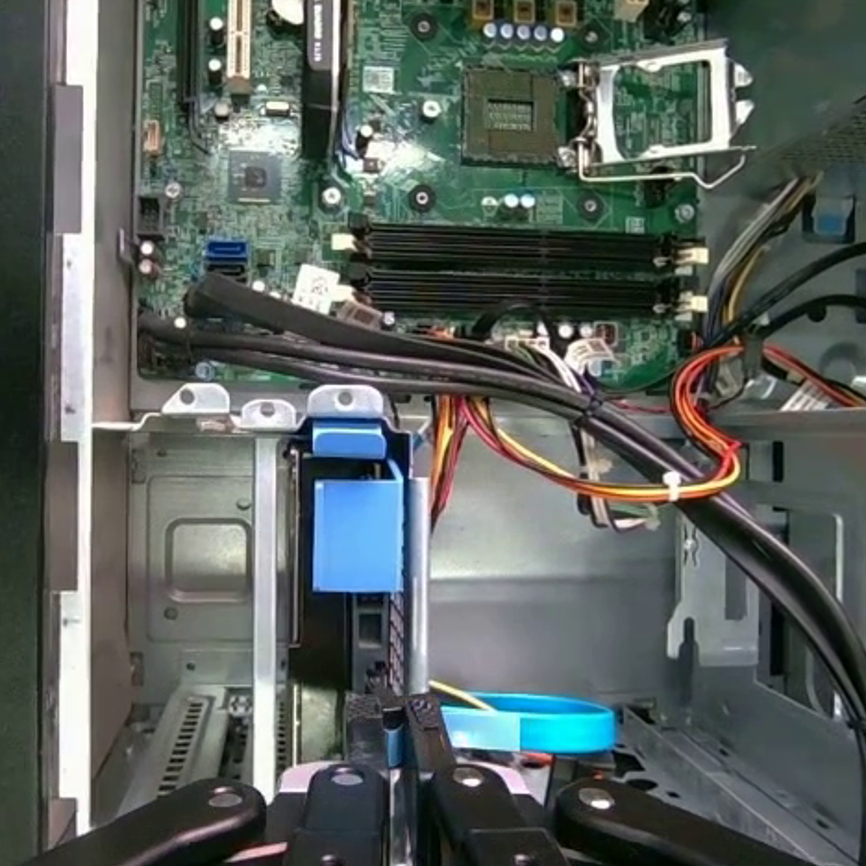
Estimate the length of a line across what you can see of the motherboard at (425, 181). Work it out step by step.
Real span ≈ 24.3 cm
Endpoints: (138, 179), (695, 184)
Apparent span = sqrt((695 - 138)^2 + (184 - 179)^2) = 557 px
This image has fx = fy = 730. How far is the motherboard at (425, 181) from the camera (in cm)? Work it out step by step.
Depth = focal length * real span / apparent span = 730 * 24.3 / 557 = 31.8 cm
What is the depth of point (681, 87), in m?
0.321
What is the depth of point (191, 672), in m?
0.318
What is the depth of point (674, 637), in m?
0.280
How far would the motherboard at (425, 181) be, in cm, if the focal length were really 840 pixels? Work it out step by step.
Depth = focal length * real span / apparent span = 840 * 24.3 / 557 = 36.6 cm
